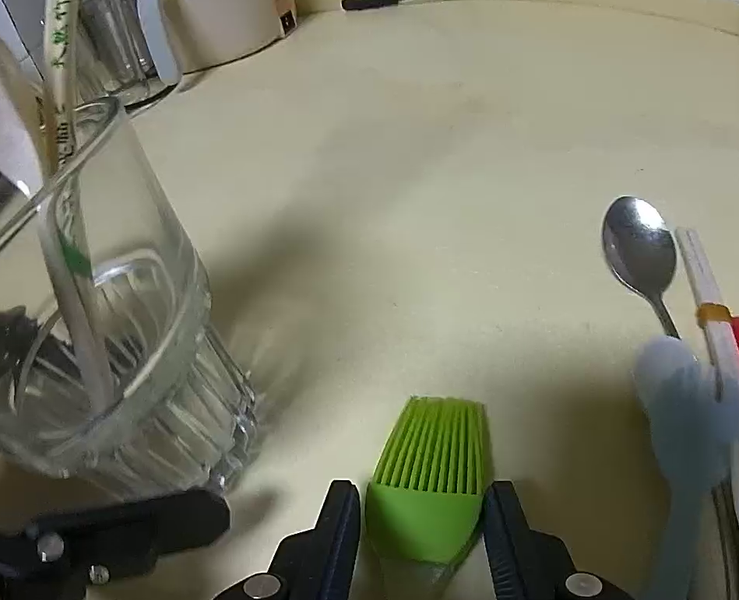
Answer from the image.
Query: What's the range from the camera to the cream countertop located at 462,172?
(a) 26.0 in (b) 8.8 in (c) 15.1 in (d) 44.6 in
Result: b
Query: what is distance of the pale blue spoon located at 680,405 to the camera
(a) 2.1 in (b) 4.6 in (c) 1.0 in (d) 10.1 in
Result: b
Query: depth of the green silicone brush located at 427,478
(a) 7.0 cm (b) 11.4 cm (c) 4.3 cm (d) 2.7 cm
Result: b
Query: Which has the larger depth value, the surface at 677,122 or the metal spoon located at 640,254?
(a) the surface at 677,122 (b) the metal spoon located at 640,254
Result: a
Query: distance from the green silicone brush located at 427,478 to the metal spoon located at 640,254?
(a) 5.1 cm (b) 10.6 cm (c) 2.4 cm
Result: b
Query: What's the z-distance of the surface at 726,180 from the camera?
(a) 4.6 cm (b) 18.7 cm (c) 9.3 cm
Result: b
